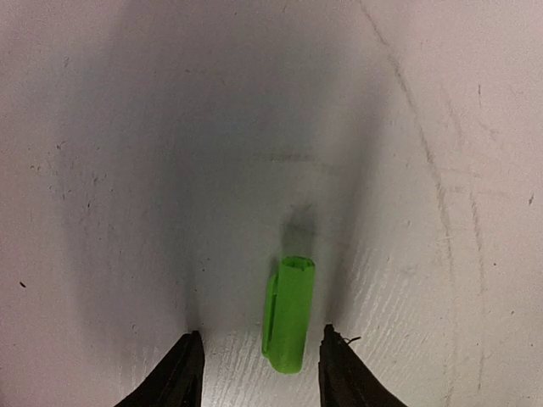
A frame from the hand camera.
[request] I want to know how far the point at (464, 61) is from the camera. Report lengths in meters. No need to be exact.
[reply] 0.09 m
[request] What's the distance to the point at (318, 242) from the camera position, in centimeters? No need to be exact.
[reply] 9 cm
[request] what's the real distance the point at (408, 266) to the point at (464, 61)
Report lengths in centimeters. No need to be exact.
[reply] 8 cm
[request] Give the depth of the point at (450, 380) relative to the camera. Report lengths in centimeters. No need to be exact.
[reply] 11 cm
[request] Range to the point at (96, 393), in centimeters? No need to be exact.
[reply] 10 cm
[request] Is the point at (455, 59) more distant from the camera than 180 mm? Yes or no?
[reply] no
